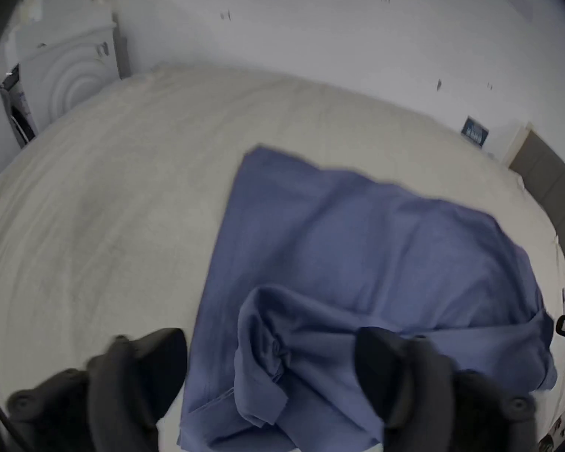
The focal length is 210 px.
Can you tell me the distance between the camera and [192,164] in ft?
0.837

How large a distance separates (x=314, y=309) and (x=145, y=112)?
1.629ft

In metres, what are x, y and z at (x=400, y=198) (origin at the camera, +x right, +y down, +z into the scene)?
(0.163, -0.039, 0.260)

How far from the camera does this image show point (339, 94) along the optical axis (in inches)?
23.36

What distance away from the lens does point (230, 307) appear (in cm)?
15.5

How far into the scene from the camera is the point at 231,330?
5.67 inches

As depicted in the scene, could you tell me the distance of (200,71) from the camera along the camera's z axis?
2.119 ft

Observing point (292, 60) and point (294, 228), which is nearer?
point (294, 228)

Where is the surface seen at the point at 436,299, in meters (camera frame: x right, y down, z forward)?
(0.165, 0.076, 0.177)

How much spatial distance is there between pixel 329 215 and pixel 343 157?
0.139 metres

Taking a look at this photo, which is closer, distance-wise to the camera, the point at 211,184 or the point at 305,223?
the point at 305,223

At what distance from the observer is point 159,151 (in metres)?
0.268

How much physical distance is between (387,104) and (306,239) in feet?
2.592

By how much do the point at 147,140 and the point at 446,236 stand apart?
1.577ft

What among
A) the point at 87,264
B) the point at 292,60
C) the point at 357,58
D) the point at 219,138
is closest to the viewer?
the point at 87,264

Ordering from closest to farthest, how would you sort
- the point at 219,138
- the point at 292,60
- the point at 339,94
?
the point at 219,138 < the point at 339,94 < the point at 292,60

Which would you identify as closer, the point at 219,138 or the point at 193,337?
the point at 193,337

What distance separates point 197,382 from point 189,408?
0.023 m

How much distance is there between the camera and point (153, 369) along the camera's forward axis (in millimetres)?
57

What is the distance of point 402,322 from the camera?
161 mm

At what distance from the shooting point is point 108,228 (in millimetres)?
180

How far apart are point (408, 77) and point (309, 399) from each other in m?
1.095

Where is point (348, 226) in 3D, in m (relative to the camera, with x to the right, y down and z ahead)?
(0.071, 0.000, 0.218)
